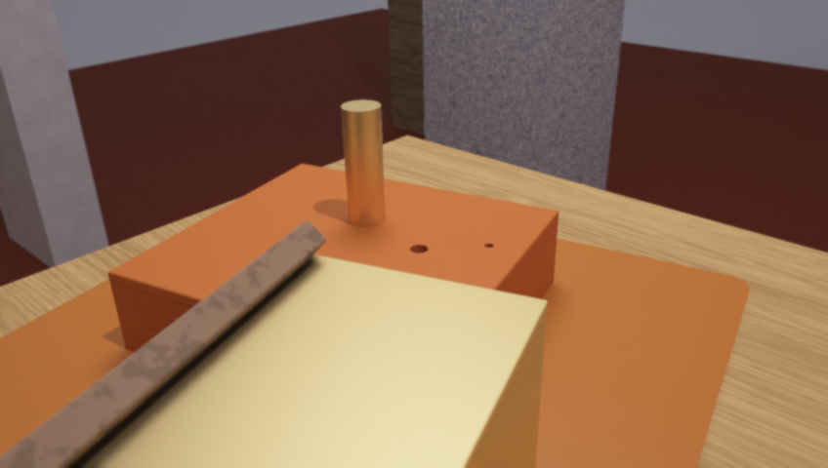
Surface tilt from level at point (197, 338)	42°
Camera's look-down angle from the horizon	27°
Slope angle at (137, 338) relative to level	90°
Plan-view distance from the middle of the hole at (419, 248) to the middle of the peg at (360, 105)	4 centimeters
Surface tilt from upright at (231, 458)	90°
